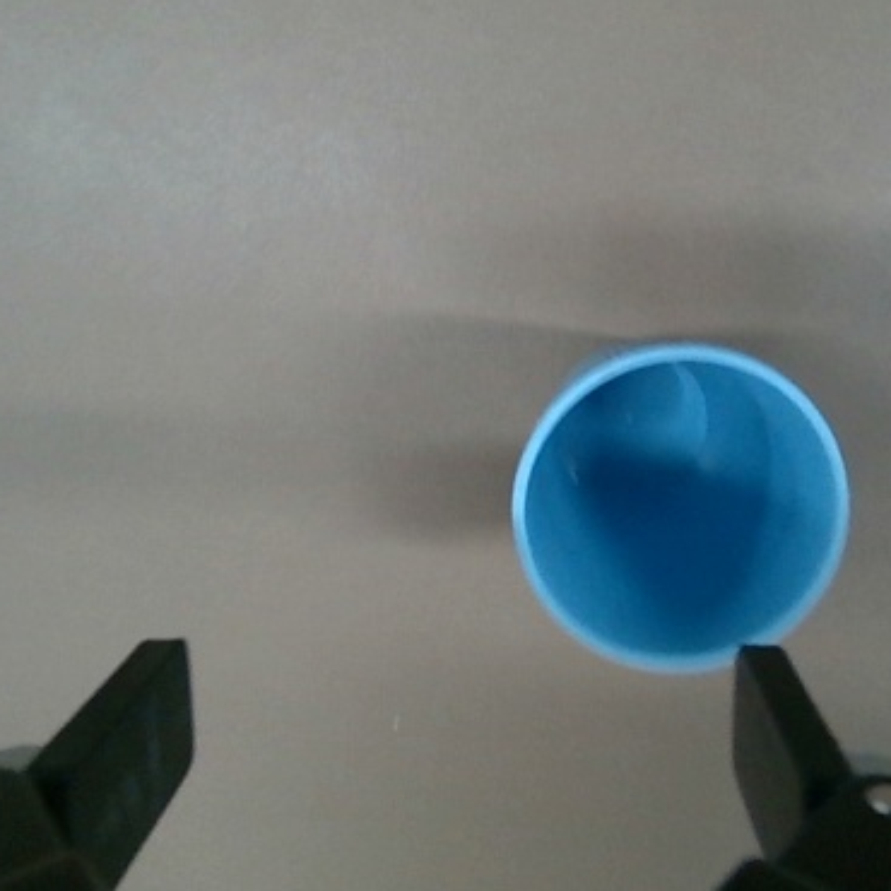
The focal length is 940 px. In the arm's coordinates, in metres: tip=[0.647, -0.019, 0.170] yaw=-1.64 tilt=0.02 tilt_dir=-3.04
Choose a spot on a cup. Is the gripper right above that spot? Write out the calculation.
Cup: at (682, 487)
Spot straight below the gripper: (489, 478)
Gap right in the picture ≈ 0.066 m
Gap up in the picture ≈ -0.004 m
Picture right, in the arm's axes = (cos(yaw), sin(yaw)) = (cos(-1.64), sin(-1.64)) = (-0.069, -0.998)
Picture up, in the arm's axes = (-sin(yaw), cos(yaw)) = (0.998, -0.069)
Move = gap right × picture right + gap up × picture up = 0.066 × (-0.069, -0.998) + (-0.004) × (0.998, -0.069) = (-0.009, -0.066) m
New position = tip + move = (0.647, -0.019) + (-0.009, -0.066) = (0.638, -0.085) m
Distance to move = √((-0.009)² + (-0.066)²) = 0.067 m
Lined up (within 0.02 m)? 0.067 ≥ 0.02, so no
